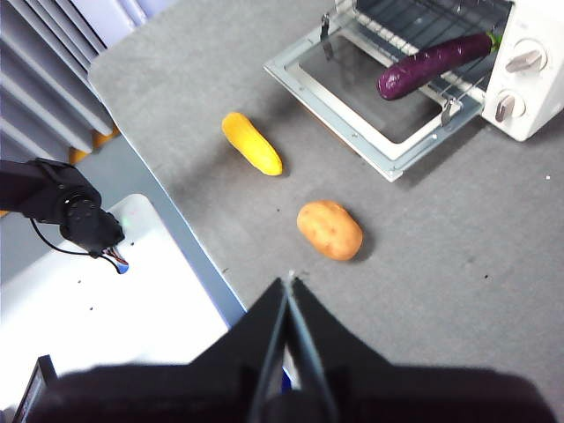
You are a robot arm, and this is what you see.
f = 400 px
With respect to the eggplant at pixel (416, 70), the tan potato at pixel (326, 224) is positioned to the left in the frame.
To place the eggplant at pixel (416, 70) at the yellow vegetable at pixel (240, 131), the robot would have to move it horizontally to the left in the image.
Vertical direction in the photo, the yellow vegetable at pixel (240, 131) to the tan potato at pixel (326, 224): down.
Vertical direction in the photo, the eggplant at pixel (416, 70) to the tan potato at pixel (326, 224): down.
